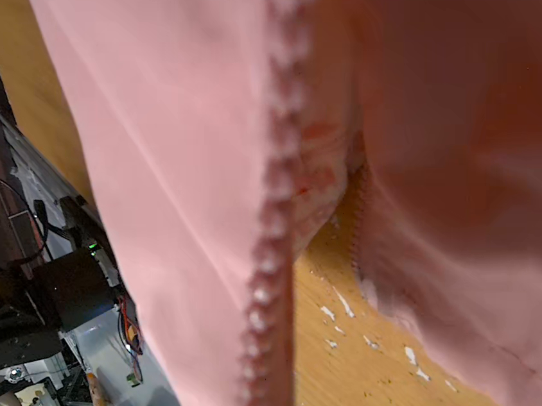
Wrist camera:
Which is nearest the camera out of pixel 20,342 and pixel 6,243?
Pixel 20,342
Compute the depth of pixel 487,380 in camera coordinates. (Unit: cm)
Roughly 12.9 centimetres
How far off is pixel 368,211 from pixel 6,243? (Unit: cm)
Roughly 69.1 centimetres
How far does pixel 313,331 lie from the point of view of this shot? (Unit: cm)
Roughly 20.6 centimetres
For my depth test, please say which of pixel 96,353 and pixel 368,211 is the farther object.
Pixel 96,353
